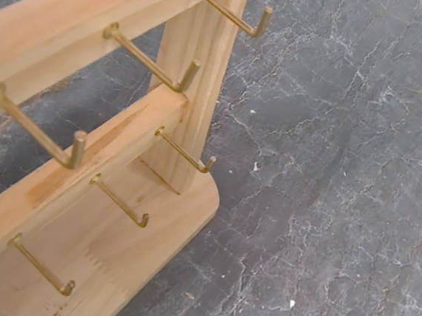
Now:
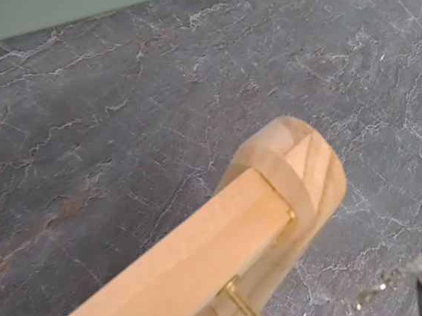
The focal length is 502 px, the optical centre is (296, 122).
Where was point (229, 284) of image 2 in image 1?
out of view
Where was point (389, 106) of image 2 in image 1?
[317, 23]
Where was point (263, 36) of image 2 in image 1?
out of view
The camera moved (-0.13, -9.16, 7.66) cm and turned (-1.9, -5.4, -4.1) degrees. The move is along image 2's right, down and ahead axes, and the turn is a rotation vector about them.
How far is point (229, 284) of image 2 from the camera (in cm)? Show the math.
Same point in image 1: out of view, so can't triangulate
Depth ≈ 11.0 cm
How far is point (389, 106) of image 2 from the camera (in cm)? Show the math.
Same point in image 1: (317, 23)
Lens distortion: small, but non-square pixels can throw off triangulation
Depth ≈ 40.1 cm
